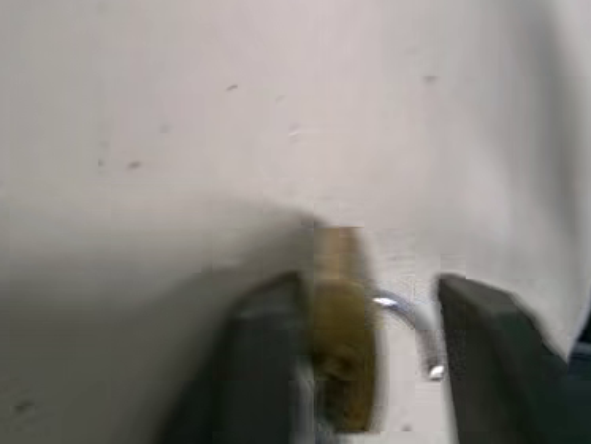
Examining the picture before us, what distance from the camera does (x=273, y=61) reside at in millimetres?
100

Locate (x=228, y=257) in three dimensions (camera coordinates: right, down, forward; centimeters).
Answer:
(-1.0, 0.5, 9.5)

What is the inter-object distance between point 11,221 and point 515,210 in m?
0.17

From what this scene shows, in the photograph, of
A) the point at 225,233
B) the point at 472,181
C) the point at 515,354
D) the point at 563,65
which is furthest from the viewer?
the point at 563,65

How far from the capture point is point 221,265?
0.09 metres

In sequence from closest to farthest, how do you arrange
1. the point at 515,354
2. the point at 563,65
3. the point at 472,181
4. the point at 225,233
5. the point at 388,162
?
the point at 515,354
the point at 225,233
the point at 388,162
the point at 472,181
the point at 563,65

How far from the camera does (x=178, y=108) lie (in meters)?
0.09

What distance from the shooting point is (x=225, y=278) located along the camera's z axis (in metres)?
0.09

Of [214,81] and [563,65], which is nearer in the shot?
[214,81]

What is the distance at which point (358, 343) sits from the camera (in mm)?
96

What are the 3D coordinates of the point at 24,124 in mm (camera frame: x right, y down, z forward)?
(-29, -11, 69)

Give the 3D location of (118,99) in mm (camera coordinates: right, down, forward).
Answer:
(-22, -15, 78)

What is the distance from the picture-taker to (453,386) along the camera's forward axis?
9.3 cm

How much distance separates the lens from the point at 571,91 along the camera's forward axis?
0.825 feet

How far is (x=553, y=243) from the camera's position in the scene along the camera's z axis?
0.25 meters

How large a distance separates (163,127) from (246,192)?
19mm

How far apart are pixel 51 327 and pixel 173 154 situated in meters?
0.03

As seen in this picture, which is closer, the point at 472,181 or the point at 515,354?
the point at 515,354

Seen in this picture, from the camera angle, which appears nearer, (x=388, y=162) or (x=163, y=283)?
(x=163, y=283)

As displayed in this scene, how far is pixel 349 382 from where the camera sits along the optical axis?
9.9 cm

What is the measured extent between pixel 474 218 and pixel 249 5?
104 millimetres

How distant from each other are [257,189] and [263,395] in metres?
0.04
